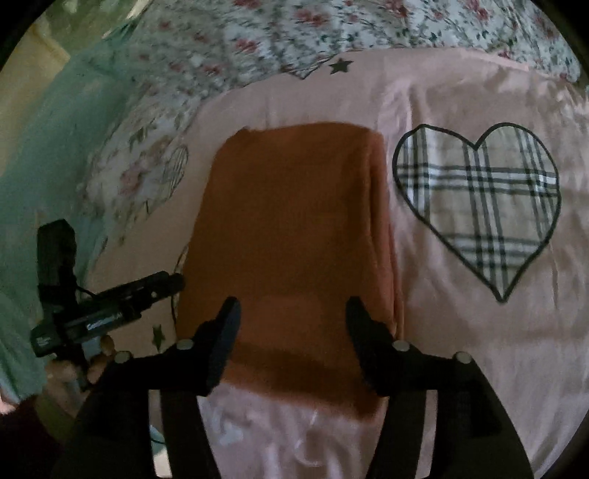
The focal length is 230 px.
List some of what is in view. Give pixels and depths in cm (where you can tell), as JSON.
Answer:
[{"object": "pale green cloth", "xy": [48, 155]}, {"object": "pink sheet", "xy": [460, 332], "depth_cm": 13.0}]

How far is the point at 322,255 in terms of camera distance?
0.593 feet

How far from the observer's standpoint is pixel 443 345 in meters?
0.134

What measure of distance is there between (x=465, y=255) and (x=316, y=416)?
191 millimetres

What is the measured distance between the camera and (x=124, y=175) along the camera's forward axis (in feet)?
1.461

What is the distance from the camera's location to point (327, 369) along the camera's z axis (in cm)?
14.6

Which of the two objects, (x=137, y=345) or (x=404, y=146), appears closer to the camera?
(x=404, y=146)

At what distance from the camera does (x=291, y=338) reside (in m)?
0.168

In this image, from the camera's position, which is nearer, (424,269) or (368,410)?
(368,410)

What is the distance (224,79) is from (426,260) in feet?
1.738

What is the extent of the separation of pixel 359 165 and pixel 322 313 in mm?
132

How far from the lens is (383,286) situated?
0.150 meters

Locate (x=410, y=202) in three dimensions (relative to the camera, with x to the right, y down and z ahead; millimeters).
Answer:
(117, -44, 203)

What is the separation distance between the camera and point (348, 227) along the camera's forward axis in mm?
178

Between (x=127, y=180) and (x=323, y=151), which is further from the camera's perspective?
(x=127, y=180)

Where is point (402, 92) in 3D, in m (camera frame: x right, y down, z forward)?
(0.144, -0.202, 0.223)

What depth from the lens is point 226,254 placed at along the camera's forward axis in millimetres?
230

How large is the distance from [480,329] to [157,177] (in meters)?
0.654
